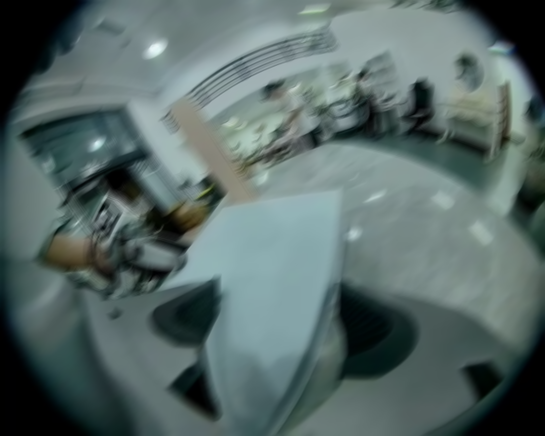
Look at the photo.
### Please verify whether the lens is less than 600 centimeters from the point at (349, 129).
yep

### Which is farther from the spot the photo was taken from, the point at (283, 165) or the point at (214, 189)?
the point at (214, 189)

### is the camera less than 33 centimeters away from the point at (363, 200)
yep

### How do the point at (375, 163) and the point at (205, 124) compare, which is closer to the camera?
the point at (205, 124)

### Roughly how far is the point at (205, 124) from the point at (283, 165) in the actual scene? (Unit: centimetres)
around 41.8 centimeters

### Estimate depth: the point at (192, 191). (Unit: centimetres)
around 319.4 centimeters

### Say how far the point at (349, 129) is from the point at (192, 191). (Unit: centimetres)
around 469.9 centimeters

